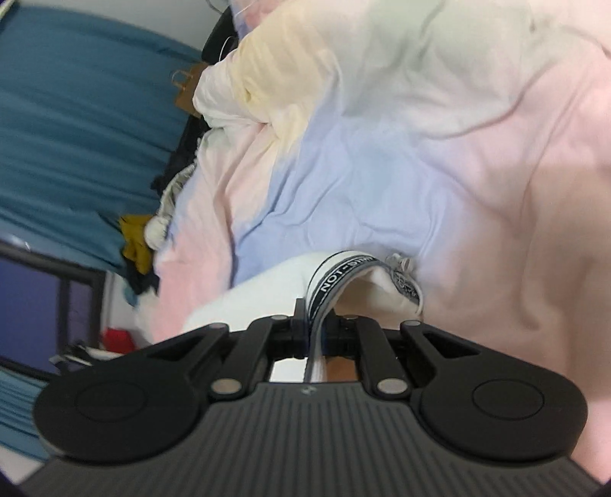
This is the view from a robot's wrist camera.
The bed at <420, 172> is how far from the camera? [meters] It's roughly 0.173 meters from the lens.
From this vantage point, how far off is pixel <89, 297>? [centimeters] Pixel <89, 297> sits about 144.9 centimeters away.
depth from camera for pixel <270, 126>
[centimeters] Close to 36.7 centimeters.
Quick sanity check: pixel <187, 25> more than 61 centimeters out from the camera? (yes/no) Yes
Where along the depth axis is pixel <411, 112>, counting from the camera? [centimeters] Close to 17.2 centimeters.
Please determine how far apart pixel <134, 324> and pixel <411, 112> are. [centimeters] Just about 188.0 centimeters.
